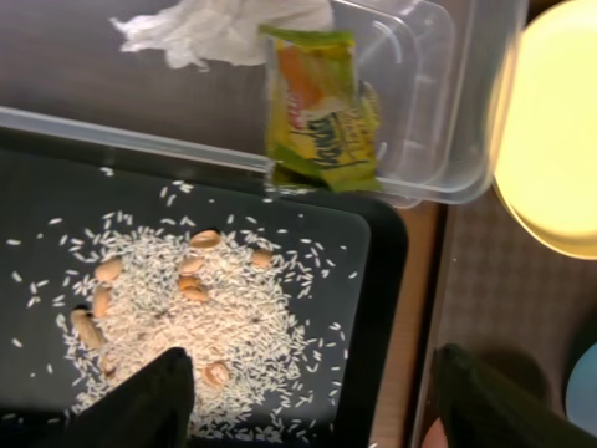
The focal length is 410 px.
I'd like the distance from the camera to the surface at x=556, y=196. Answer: 11.7 inches, roughly.
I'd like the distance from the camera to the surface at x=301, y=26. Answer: 9.1 inches, roughly.
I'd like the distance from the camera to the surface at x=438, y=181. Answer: 7.6 inches, roughly.
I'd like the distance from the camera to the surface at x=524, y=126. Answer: 11.4 inches, roughly.
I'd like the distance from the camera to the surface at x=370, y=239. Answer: 10.9 inches, roughly.
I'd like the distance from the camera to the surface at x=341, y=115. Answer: 7.0 inches, roughly.
